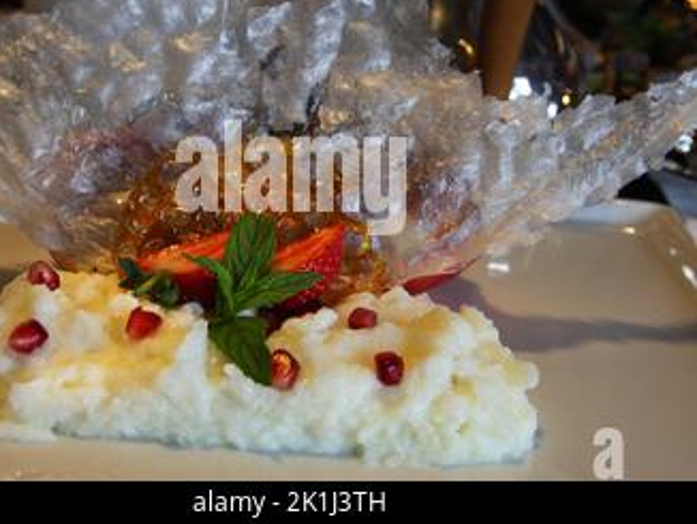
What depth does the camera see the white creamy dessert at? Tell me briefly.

Estimated at 0.338 m.

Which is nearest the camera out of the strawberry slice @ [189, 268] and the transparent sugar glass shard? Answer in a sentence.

The strawberry slice is closest.

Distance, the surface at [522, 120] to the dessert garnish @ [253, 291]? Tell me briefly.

0.082 m or so.

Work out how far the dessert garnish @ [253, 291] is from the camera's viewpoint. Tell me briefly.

Estimated at 0.358 m.

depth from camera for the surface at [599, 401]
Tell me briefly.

Depth: 0.362 m.

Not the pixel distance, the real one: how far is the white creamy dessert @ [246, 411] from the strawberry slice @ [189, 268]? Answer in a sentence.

I get 0.042 m.

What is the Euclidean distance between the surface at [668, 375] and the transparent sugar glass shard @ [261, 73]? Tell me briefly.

Approximately 0.124 m.

